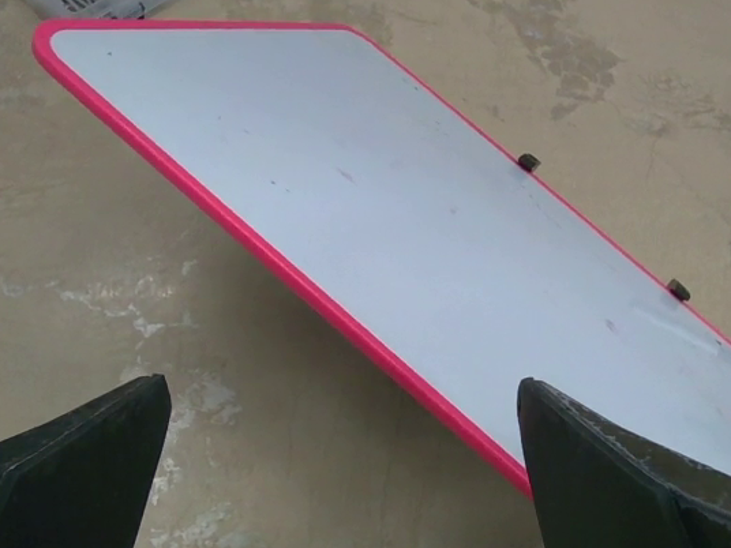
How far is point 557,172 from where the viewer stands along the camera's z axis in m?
0.492

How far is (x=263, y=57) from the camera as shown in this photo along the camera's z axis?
32.2cm

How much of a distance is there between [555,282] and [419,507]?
6.47 inches

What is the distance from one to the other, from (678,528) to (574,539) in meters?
0.038

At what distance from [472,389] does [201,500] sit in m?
0.207

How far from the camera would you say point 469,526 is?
0.366 m

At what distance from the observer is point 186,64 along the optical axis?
0.876ft

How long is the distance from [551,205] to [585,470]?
34.8 cm

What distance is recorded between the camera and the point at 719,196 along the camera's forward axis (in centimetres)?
52.0

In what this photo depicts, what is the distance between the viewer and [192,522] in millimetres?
335

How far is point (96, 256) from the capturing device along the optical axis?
384mm

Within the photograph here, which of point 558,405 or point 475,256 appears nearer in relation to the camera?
point 558,405

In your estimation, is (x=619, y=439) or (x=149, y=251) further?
(x=149, y=251)

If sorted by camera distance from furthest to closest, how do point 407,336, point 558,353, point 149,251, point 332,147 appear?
point 149,251 > point 332,147 > point 558,353 > point 407,336

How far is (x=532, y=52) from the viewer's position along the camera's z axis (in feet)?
1.775

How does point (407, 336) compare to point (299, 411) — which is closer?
point (407, 336)

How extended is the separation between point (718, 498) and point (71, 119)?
1.477 feet

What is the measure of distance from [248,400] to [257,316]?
0.056m

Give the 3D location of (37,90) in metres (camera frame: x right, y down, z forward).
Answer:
(-0.234, -0.131, 0.422)

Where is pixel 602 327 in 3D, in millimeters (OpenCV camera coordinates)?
(130, 30, 319)

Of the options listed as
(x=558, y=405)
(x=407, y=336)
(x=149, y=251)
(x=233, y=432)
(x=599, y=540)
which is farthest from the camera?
(x=149, y=251)

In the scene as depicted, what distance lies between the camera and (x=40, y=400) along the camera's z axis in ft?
1.128

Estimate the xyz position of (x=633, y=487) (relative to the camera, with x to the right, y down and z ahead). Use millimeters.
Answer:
(39, 31, 82)
